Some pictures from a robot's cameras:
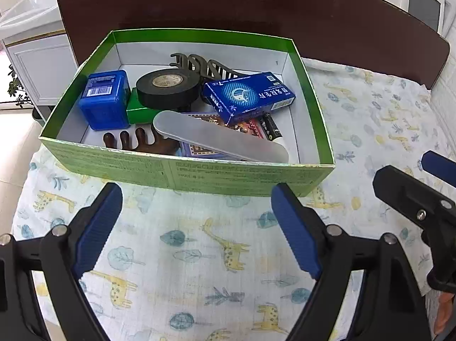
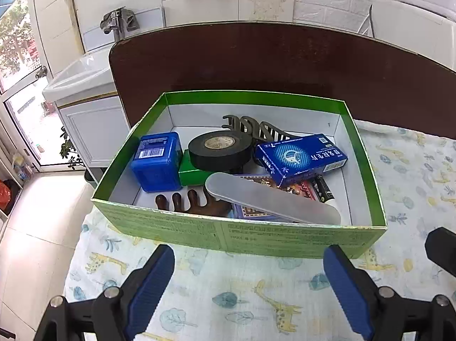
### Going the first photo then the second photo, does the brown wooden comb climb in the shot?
no

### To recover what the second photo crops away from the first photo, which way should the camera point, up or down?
down

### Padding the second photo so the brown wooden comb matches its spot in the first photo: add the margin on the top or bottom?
bottom

